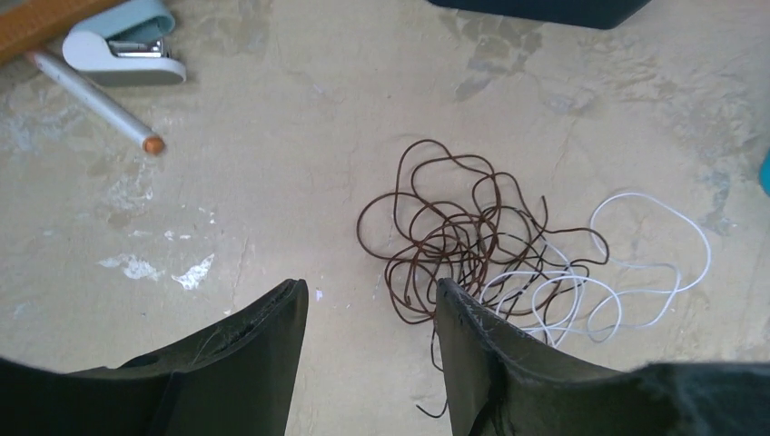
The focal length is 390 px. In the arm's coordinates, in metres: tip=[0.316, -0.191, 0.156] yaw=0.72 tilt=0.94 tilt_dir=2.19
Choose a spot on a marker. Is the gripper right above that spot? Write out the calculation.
Marker: at (54, 68)
Where the gripper would land: (350, 275)
Error right in the image ≈ -0.197 m
Error up in the image ≈ 0.134 m
Image right, in the arm's axes = (cos(yaw), sin(yaw)) = (cos(0.72), sin(0.72)) = (0.752, 0.659)
Image up, in the arm's axes = (-sin(yaw), cos(yaw)) = (-0.659, 0.752)
Move = error right · image right + error up · image up = -0.197 · (0.752, 0.659) + 0.134 · (-0.659, 0.752) = (-0.236, -0.029) m
Target = tip + move = (0.316, -0.191) + (-0.236, -0.029) = (0.080, -0.220) m
Distance to move = √((-0.236)² + (-0.029)²) = 0.238 m
Lined up (within 0.02 m)? 0.238 ≥ 0.02, so no
